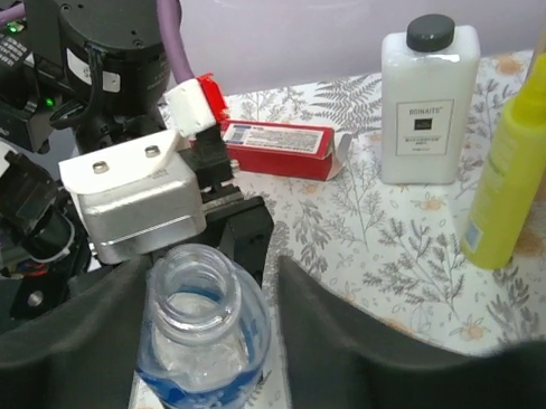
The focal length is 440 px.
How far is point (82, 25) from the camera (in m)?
0.195
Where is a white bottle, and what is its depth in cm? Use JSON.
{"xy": [431, 59], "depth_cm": 35.5}
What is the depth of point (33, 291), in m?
0.534
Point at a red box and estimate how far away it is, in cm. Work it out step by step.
Pixel: (279, 149)
Edge pixels: (281, 174), (287, 124)
Apparent size = √((287 − 281)² + (174 − 124)²) = 50 px
Physical size ≈ 6.0 cm
Depth = focal length × physical size ÷ apparent size = 440 × 6.0 ÷ 50 = 52.8 cm
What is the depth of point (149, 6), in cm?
20.5
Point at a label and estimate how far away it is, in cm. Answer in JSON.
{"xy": [423, 121], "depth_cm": 40.4}
